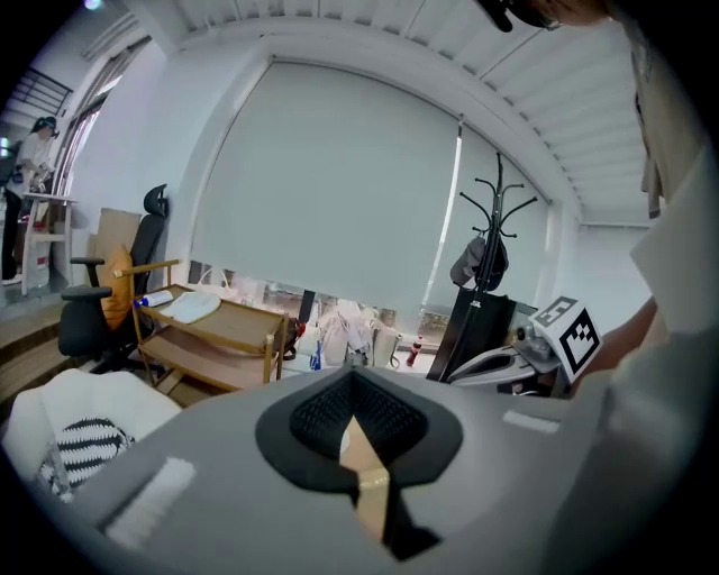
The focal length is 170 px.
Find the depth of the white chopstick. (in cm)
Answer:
This image doesn't seem to have a white chopstick in it.
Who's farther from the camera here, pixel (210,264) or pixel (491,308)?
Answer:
It would be pixel (210,264).
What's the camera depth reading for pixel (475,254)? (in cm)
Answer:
That's 73.9 centimetres.
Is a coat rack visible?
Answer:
yep
